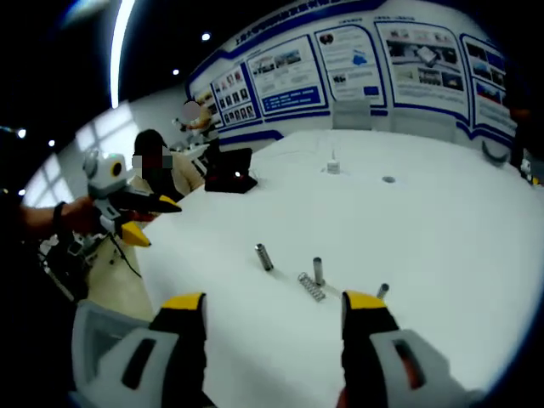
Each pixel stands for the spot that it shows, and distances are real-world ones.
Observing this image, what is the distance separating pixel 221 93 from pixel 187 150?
1.636m

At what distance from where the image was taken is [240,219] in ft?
1.455

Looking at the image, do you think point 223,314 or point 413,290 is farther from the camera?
point 223,314

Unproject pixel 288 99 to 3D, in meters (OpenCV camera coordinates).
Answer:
(0.198, -1.596, 2.218)

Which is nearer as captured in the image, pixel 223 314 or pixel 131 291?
pixel 223 314

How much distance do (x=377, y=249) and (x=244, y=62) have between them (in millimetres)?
3167

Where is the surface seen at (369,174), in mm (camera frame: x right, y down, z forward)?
(276, -105, 462)

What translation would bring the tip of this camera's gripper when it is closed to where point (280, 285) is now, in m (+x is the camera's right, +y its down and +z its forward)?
(0.006, 0.056, 0.138)

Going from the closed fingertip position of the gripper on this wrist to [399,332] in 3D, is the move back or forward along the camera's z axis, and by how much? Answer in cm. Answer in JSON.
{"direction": "back", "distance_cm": 7.9}

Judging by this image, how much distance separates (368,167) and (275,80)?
2.390m

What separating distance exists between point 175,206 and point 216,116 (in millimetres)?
3873

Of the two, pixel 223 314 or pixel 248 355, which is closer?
pixel 248 355

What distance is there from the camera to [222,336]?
0.206m

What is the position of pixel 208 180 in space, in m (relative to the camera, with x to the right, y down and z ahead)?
(-0.258, -0.116, 0.657)

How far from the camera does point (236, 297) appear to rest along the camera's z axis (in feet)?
0.856

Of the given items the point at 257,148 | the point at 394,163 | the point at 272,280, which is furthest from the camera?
the point at 257,148

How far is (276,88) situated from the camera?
86.38 inches

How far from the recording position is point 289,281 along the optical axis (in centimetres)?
26.5

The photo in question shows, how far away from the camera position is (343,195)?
16.33 inches

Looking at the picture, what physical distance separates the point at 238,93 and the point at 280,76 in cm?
98.4

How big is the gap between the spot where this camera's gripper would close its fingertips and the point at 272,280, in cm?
15.8

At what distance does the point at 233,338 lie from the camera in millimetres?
201

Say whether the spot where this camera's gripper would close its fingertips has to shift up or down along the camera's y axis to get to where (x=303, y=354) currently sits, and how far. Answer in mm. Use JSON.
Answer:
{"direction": "down", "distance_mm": 114}

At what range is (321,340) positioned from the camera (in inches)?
6.88

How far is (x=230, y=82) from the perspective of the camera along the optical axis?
255.4cm

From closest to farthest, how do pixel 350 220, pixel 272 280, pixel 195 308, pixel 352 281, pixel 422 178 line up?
1. pixel 195 308
2. pixel 352 281
3. pixel 272 280
4. pixel 350 220
5. pixel 422 178

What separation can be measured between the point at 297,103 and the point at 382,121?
3.892ft
